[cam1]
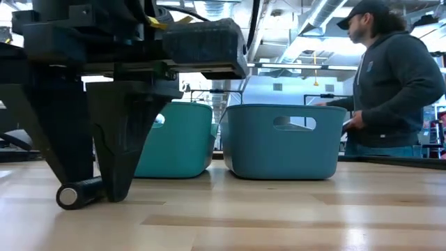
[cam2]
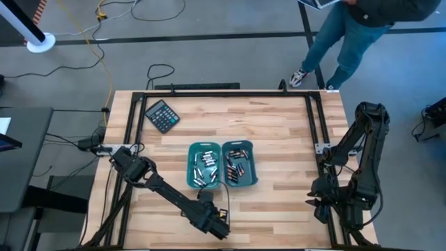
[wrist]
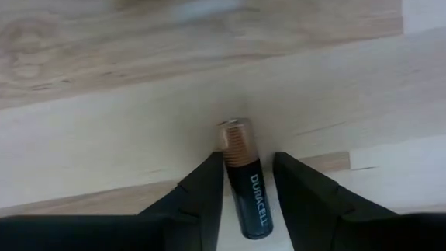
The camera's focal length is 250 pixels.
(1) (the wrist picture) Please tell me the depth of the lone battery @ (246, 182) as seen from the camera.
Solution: 9.2 centimetres.
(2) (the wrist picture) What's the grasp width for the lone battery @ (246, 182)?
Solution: 1.2 centimetres.
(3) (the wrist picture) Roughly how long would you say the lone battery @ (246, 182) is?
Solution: 4.7 centimetres.
